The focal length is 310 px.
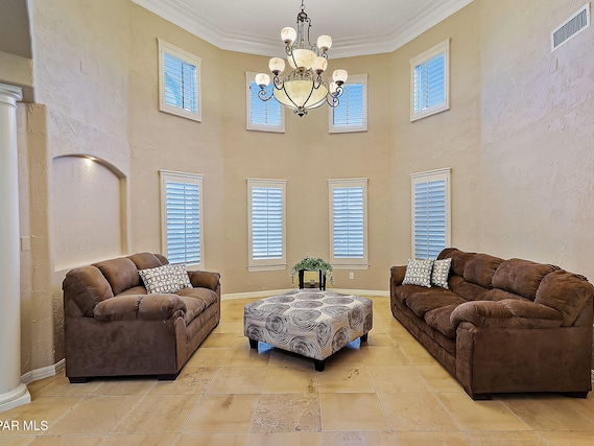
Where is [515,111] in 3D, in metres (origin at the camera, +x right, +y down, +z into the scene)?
(2.76, -1.41, 3.77)

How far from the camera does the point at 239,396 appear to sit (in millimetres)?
2674

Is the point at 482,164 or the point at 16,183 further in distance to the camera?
the point at 482,164

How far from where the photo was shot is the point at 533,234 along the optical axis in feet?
11.3

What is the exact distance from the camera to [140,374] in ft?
9.73

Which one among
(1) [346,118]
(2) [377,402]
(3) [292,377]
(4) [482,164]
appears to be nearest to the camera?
(2) [377,402]

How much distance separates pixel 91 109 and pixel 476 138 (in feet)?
17.1

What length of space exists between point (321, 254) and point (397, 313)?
2021 millimetres

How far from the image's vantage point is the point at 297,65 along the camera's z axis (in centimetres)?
344

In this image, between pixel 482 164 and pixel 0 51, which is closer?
pixel 0 51

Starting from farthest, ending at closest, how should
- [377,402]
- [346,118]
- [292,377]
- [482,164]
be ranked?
[346,118]
[482,164]
[292,377]
[377,402]

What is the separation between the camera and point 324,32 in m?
5.53

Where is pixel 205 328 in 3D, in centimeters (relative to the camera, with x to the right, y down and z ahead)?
(-112, 129, 381)

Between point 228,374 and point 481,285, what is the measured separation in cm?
305

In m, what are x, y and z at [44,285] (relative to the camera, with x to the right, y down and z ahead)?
(-2.46, 0.61, 3.11)

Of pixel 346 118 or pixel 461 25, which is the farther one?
pixel 346 118

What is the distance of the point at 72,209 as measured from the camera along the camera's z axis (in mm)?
3587

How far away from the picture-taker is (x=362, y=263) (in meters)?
5.94

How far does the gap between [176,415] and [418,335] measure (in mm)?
2685

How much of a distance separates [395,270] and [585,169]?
8.25ft

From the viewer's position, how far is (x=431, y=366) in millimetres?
3119

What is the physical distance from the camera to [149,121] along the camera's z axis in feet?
15.9

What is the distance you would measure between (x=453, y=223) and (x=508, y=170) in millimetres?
1197
